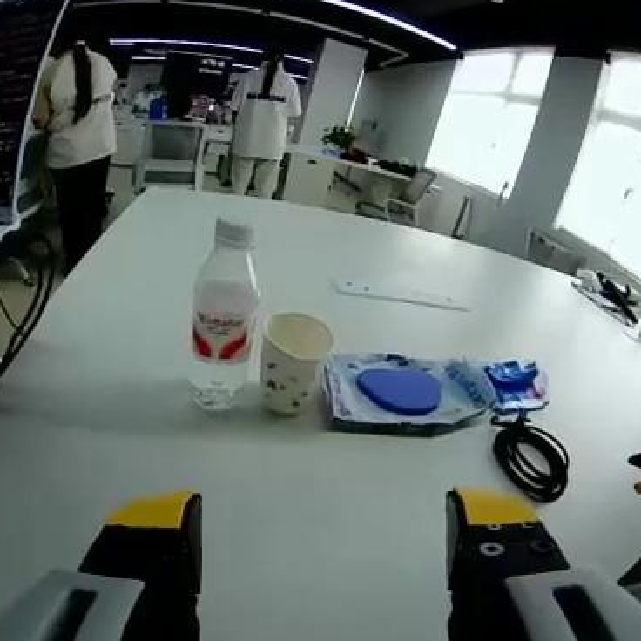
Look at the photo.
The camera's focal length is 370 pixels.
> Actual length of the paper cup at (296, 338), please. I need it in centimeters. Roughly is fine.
It comes to about 10 cm.
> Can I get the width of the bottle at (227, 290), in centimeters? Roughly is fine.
The bottle at (227, 290): about 5 cm.
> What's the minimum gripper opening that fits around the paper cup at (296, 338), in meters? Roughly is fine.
0.05 m or so.
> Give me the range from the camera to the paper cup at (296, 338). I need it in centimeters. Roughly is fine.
35 cm, roughly.
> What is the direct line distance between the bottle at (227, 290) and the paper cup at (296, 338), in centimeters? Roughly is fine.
I'd say 10 cm.
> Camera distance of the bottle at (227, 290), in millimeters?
I'd say 268 mm.
